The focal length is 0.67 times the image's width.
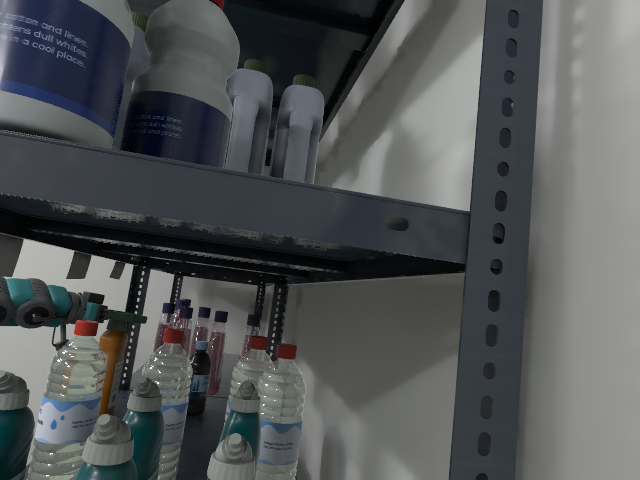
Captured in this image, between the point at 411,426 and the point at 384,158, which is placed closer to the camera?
the point at 411,426

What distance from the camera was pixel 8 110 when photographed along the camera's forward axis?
219 millimetres

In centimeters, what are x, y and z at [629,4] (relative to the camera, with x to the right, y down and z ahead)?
(18.8, -14.3, 26.4)

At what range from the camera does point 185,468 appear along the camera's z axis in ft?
2.56

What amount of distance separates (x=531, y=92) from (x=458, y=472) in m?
0.23

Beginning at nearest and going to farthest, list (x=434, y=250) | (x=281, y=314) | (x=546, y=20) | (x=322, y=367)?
(x=434, y=250)
(x=546, y=20)
(x=322, y=367)
(x=281, y=314)

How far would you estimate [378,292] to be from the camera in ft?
2.08

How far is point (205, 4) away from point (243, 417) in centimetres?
44.4

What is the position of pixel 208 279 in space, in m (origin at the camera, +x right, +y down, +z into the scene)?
(-0.594, 0.210, 2.305)

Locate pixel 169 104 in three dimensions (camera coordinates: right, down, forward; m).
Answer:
(-0.118, -0.106, 0.339)

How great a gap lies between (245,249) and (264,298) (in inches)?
69.71

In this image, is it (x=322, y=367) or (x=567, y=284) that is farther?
(x=322, y=367)

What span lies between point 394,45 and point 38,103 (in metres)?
0.64

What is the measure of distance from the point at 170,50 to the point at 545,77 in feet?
0.98

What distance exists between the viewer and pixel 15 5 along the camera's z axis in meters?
0.22

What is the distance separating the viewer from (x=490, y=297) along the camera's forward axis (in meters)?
0.29

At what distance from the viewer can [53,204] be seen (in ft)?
1.45

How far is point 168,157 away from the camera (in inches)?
13.19

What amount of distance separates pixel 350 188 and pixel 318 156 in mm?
527

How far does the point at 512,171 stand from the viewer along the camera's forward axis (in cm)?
26.5

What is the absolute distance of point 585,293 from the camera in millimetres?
264

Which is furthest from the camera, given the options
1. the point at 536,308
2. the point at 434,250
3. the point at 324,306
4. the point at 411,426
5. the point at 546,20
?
the point at 324,306

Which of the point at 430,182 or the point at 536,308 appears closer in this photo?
the point at 536,308
